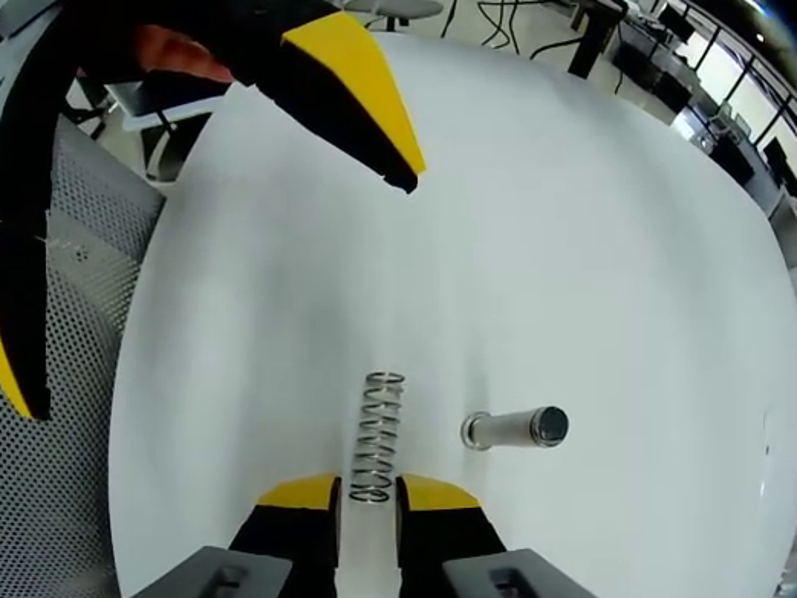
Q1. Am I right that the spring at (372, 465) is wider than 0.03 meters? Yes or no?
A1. No

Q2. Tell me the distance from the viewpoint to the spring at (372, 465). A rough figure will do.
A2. 0.12 meters

